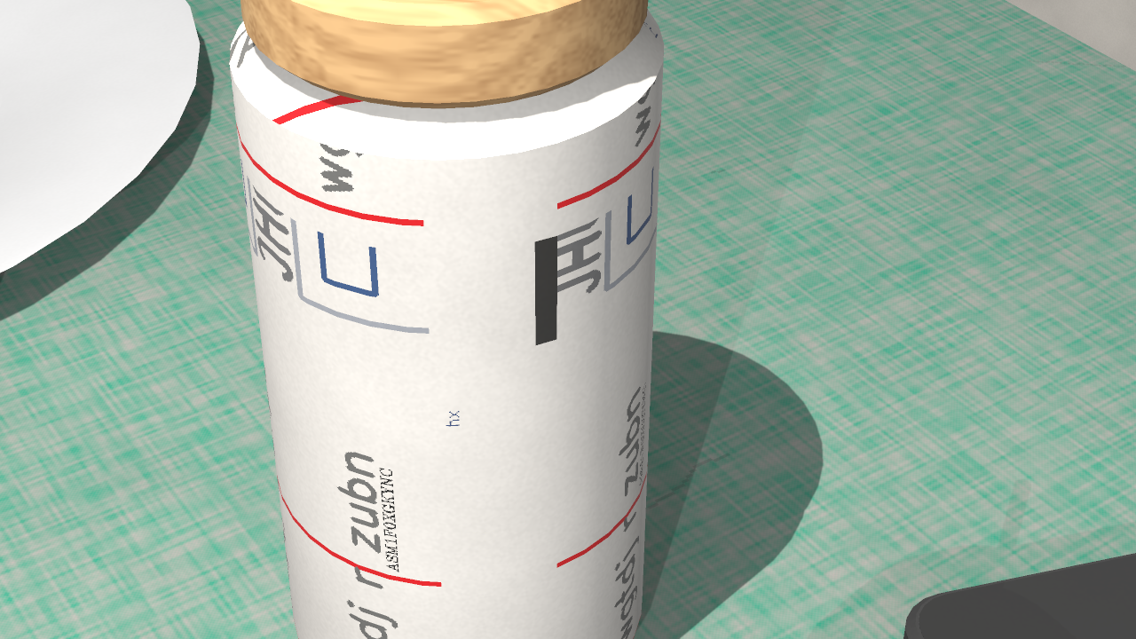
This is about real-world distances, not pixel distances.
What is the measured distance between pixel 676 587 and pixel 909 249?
0.121 m

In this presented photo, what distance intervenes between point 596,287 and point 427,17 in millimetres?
50

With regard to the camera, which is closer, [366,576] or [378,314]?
[378,314]

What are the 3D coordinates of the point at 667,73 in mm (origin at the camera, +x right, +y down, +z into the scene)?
(26, -63, 494)

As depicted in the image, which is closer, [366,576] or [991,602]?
[366,576]

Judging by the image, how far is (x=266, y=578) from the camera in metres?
0.347

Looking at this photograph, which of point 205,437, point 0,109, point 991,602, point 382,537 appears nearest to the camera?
point 382,537

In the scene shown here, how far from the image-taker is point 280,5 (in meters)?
0.245

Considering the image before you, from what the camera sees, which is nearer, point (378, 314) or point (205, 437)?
point (378, 314)

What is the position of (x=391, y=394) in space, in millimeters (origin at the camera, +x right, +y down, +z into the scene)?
(-25, 11, 271)

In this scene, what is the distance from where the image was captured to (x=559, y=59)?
24.6 centimetres

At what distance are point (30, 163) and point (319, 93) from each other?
0.208 meters

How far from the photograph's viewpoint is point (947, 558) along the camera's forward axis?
1.155 ft

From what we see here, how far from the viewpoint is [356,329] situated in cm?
26.6

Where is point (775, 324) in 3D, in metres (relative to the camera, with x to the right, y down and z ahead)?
(0.044, 0.001, 0.409)

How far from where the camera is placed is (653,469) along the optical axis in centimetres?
37.1

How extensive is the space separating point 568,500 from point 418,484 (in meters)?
0.024

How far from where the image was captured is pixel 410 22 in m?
0.238

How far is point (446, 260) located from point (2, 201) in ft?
0.663

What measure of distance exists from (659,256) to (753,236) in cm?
2.3

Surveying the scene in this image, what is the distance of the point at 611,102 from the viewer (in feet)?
0.838

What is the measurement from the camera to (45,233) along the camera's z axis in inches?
16.08

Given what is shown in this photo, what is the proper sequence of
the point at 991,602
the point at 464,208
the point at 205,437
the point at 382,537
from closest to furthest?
the point at 464,208
the point at 382,537
the point at 991,602
the point at 205,437
